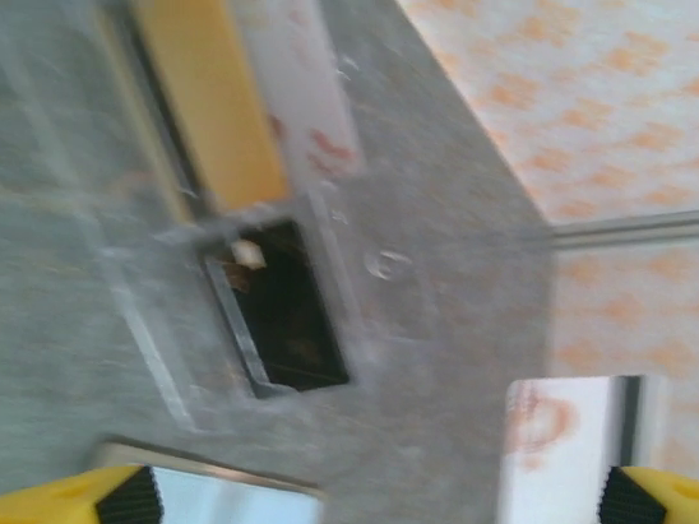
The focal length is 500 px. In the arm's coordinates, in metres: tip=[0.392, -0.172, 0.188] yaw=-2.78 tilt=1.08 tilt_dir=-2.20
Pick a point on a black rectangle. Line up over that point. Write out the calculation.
Black rectangle: at (283, 310)
Spot straight below the gripper: (1, 413)
Error right in the picture ≈ 0.093 m
Error up in the picture ≈ 0.041 m
Picture right, in the arm's axes = (cos(yaw), sin(yaw)) = (cos(-2.78), sin(-2.78)) = (-0.935, -0.354)
Picture up, in the arm's axes = (-sin(yaw), cos(yaw)) = (0.354, -0.935)
Move = error right · picture right + error up · picture up = 0.093 · (-0.935, -0.354) + 0.041 · (0.354, -0.935) = (-0.072, -0.071) m
New position = tip + move = (0.392, -0.172) + (-0.072, -0.071) = (0.320, -0.243) m
Length of the move = √((-0.072)² + (-0.071)²) = 0.101 m
Lined up before moving (within 0.02 m)? 0.101 ≥ 0.02, so no
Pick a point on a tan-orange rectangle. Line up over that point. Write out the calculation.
Tan-orange rectangle: at (213, 106)
Spot straight below the gripper: (1, 413)
Error right in the picture ≈ 0.051 m
Error up in the picture ≈ 0.125 m
Picture right, in the arm's axes = (cos(yaw), sin(yaw)) = (cos(-2.78), sin(-2.78)) = (-0.935, -0.354)
Picture up, in the arm's axes = (-sin(yaw), cos(yaw)) = (0.354, -0.935)
Move = error right · picture right + error up · picture up = 0.051 · (-0.935, -0.354) + 0.125 · (0.354, -0.935) = (-0.003, -0.135) m
New position = tip + move = (0.392, -0.172) + (-0.003, -0.135) = (0.389, -0.307) m
Length of the move = √((-0.003)² + (-0.135)²) = 0.135 m
Lined up before moving (within 0.02 m)? 0.135 ≥ 0.02, so no
